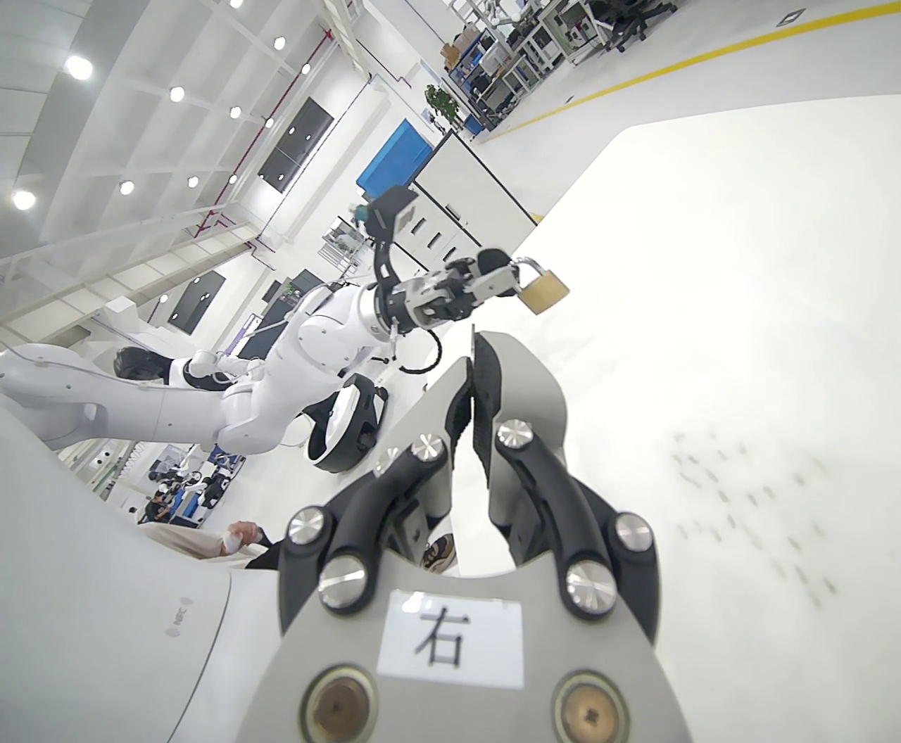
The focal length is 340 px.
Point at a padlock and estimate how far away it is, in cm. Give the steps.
Pixel: (545, 290)
Endpoints: (525, 303), (554, 275)
Size in pixels = sqrt((554 - 525)**2 + (303 - 275)**2) = 40 px
True size ~ 3.9 cm
Depth = focal length * true size / size in pixels = 340 * 3.9 / 40 = 33.1 cm
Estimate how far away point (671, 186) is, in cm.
40.5
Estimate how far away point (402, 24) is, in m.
4.343
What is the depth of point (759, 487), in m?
0.192
